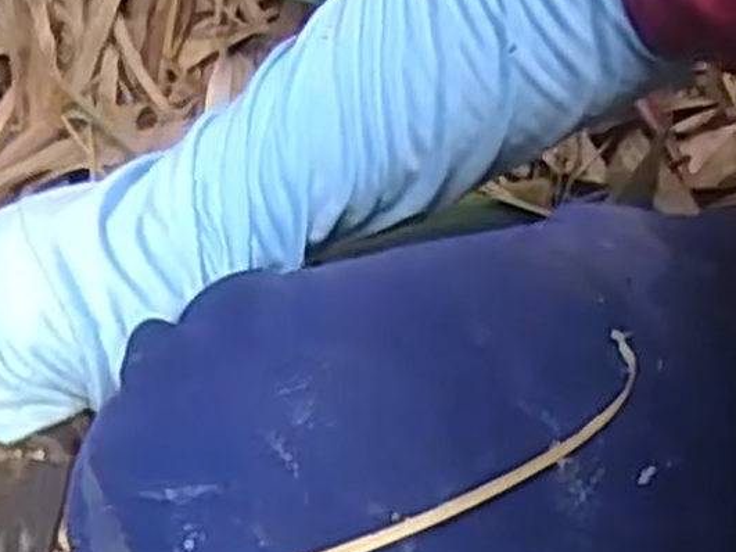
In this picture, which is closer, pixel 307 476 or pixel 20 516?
pixel 307 476

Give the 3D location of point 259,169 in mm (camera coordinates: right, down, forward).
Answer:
(-39, -38, 411)

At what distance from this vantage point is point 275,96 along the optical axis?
16.42 inches

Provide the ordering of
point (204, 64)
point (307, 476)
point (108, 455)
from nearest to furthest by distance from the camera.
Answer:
point (307, 476) < point (108, 455) < point (204, 64)

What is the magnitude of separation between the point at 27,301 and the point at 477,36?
7.09 inches

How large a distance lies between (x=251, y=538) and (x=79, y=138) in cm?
70.2

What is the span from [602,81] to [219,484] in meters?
0.21

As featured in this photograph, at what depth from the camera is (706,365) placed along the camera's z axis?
34.0 cm

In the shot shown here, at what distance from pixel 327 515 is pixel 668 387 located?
0.380ft

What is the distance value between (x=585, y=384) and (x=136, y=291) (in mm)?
164

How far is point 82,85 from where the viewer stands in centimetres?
93.6

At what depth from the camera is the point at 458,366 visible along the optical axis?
31.6 cm

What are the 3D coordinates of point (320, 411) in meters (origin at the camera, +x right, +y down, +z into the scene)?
(-0.013, 0.037, 0.303)

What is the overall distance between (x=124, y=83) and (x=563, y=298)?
661 mm

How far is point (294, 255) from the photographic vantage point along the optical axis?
42.4cm

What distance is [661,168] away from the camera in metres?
0.64

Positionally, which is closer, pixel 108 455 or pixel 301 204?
pixel 108 455

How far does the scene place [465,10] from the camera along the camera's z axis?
0.40 m

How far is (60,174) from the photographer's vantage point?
0.96 m

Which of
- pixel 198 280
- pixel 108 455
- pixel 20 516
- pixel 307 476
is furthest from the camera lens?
pixel 198 280

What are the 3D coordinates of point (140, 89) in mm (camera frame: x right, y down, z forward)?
(-183, -150, 925)

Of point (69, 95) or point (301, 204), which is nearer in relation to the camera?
point (301, 204)

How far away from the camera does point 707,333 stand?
13.61 inches
